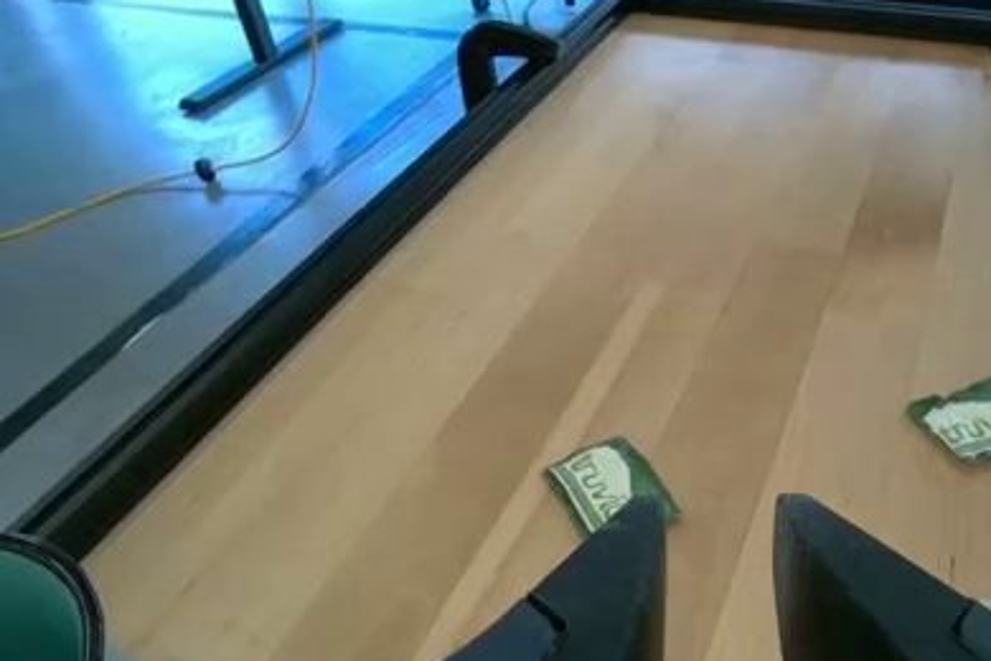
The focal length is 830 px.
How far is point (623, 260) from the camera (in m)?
0.448
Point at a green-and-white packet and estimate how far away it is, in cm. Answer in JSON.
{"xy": [984, 423], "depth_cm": 34.5}
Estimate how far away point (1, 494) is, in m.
1.448
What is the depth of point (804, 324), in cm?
40.2
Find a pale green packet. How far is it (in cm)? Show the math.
Position in the image: (606, 474)
Endpoints: (577, 517), (650, 466)
Size in the image = √((650 - 577)² + (517 - 466)²) = 89 px
True size ≈ 3.7 cm
Depth = focal length · true size / size in the image = 830 · 3.7 / 89 = 34.5 cm
